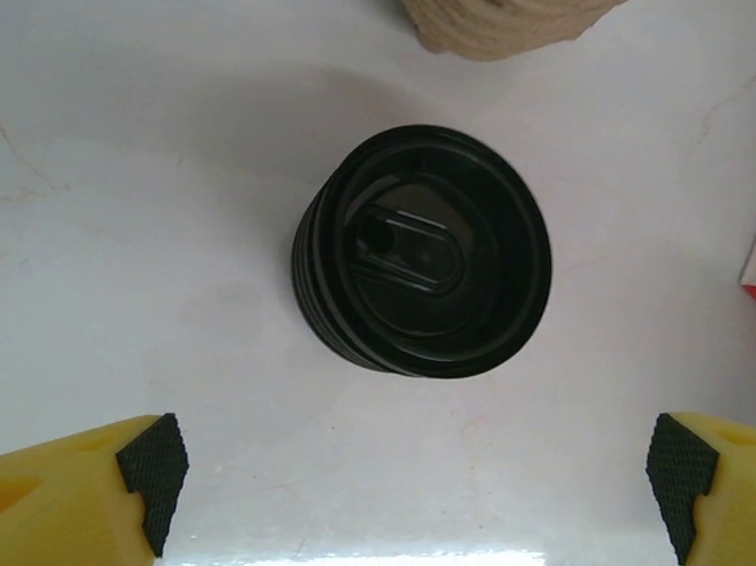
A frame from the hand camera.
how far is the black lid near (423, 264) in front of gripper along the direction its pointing That'd be 4.6 inches.
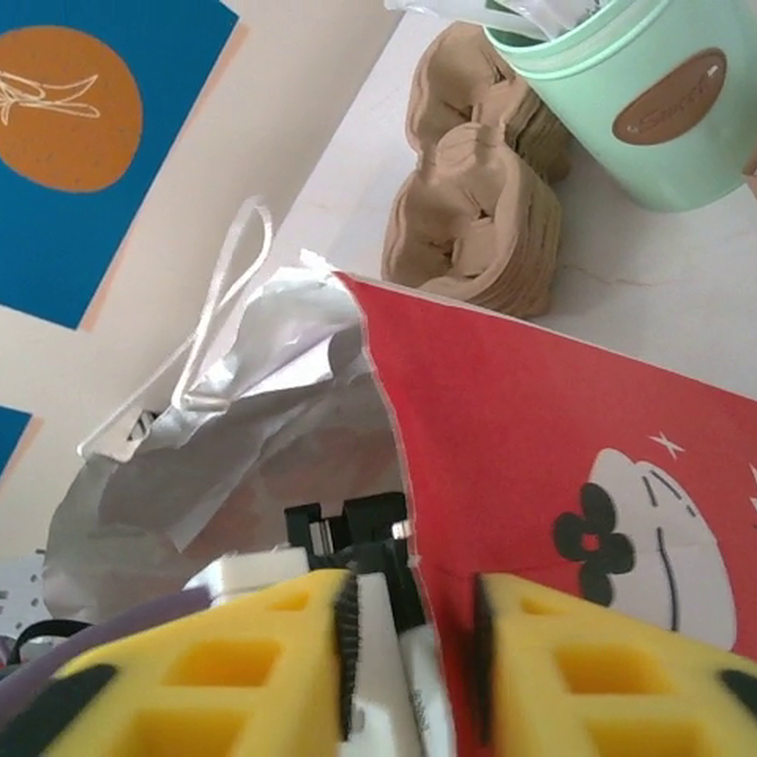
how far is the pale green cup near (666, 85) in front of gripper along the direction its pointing That'd be 10.3 inches.
